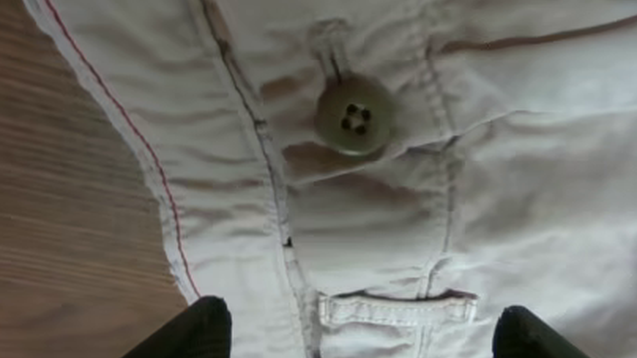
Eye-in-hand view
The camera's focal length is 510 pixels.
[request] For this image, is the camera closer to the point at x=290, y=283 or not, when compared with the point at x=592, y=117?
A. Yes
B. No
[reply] B
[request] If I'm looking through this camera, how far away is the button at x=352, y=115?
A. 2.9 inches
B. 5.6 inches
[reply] B
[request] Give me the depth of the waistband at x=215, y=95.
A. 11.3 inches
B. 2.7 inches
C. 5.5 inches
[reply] C
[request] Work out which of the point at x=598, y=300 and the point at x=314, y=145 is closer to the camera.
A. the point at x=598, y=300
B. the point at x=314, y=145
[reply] B
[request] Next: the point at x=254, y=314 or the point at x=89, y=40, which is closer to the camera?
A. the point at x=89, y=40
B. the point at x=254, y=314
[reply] A
